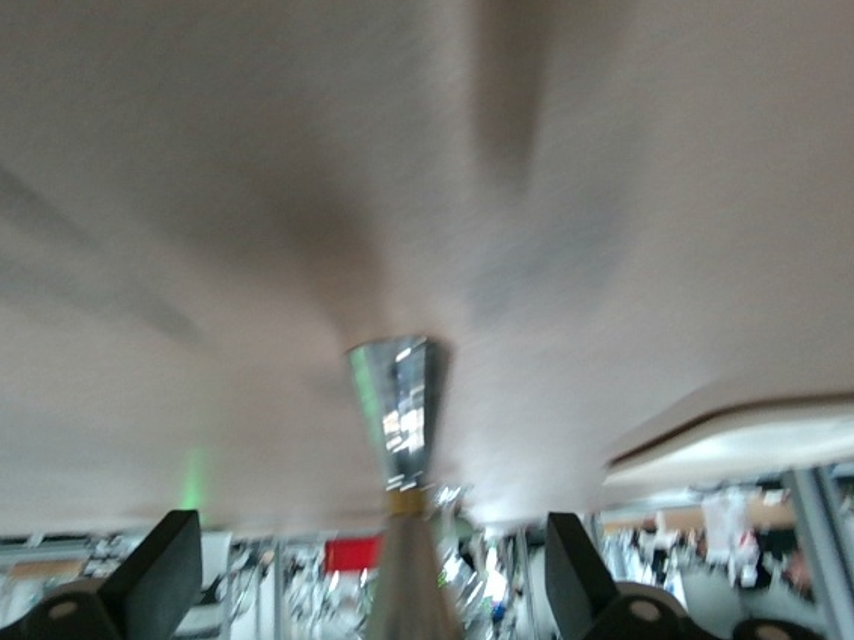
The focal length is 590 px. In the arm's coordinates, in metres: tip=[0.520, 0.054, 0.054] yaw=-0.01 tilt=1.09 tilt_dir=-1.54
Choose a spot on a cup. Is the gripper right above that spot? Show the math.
Cup: pixel (403, 411)
Where the gripper would land: (360, 332)
Error right in the image ~ 0.012 m
Error up in the image ~ -0.024 m
Image right, in the arm's axes = (cos(yaw), sin(yaw)) = (cos(-0.01), sin(-0.01)) = (1.000, -0.010)
Image up, in the arm's axes = (-sin(yaw), cos(yaw)) = (0.010, 1.000)
Move = error right * image right + error up * image up = 0.012 * (1.000, -0.010) + (-0.024) * (0.010, 1.000) = (0.012, -0.024) m
Target = tip + move = (0.520, 0.054) + (0.012, -0.024) = (0.532, 0.030) m
Distance to move = sqrt(0.012**2 + (-0.024)**2) = 0.027 m
Lined up (within 0.02 m)? 0.027 >= 0.02, so no
